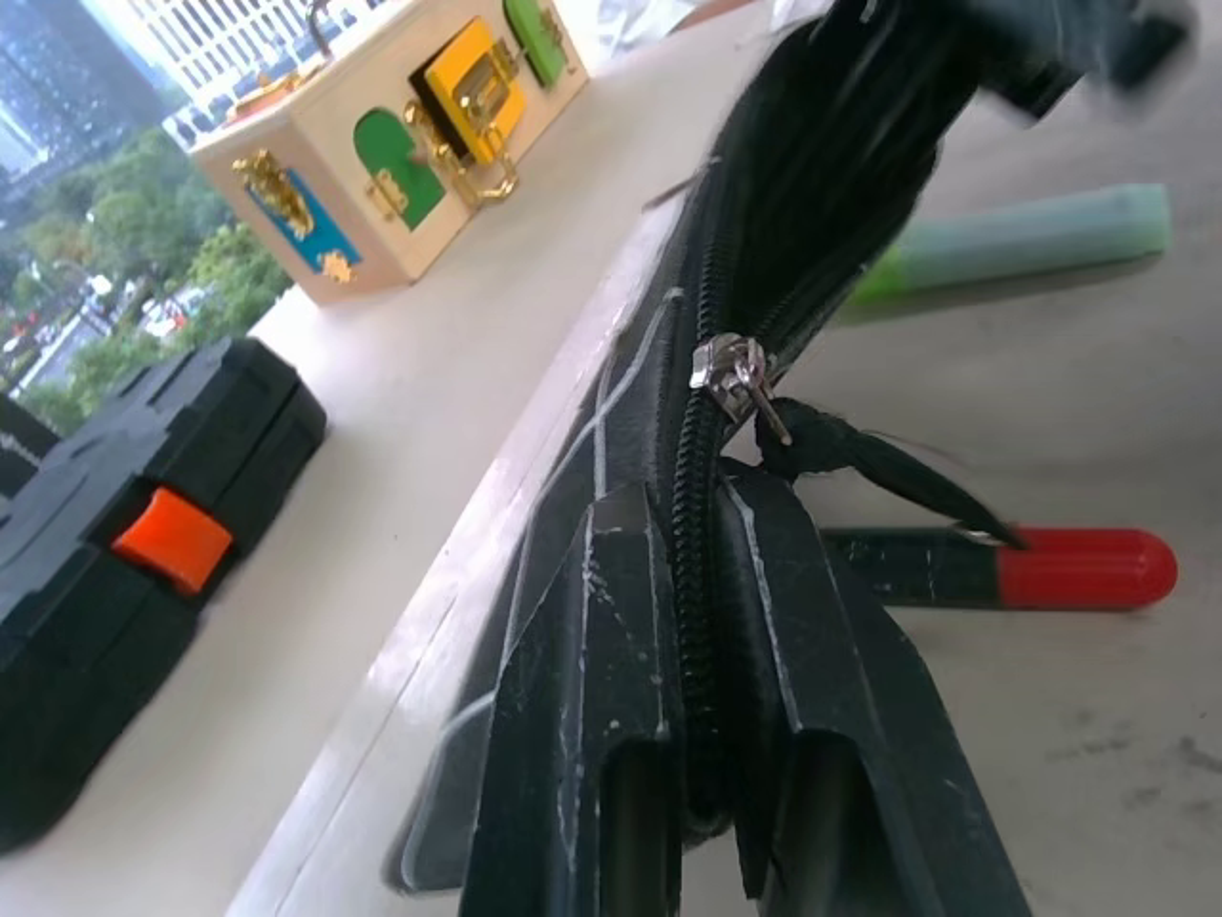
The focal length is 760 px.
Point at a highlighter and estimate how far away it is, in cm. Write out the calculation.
Location: (1012, 239)
Edge pixels: (1001, 207), (1013, 277)
Span in the image = √((1013 − 1001)² + (277 − 207)²) = 71 px
Real span ≈ 2.2 cm
Depth = focal length × real span ÷ span in the image = 760 × 2.2 ÷ 71 = 23.5 cm
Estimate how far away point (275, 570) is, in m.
0.315
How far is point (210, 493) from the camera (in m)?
0.305
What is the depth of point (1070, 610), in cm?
15.5
